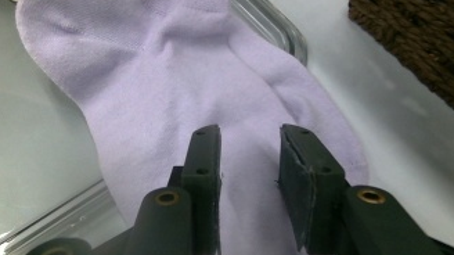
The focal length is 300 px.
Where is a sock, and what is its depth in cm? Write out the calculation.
Location: (166, 69)
Endpoints: (115, 200), (279, 50)
Apparent span = √((279 − 115)² + (200 − 50)²) = 222 px
Actual span ≈ 9.2 cm
Distance = focal length × actual span ÷ apparent span = 300 × 9.2 ÷ 222 = 12.4 cm
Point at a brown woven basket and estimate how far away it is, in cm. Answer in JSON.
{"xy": [436, 10], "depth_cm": 12.2}
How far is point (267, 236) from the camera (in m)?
0.096
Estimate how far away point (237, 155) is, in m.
0.101
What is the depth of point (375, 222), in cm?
5.9
